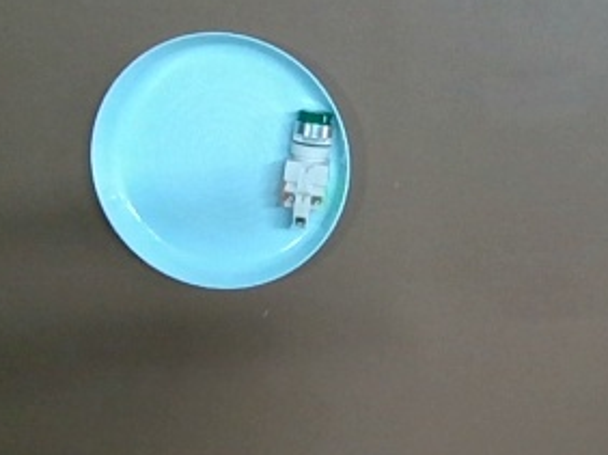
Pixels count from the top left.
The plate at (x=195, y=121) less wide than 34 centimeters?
Yep
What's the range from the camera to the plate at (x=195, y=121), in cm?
60.1 centimeters
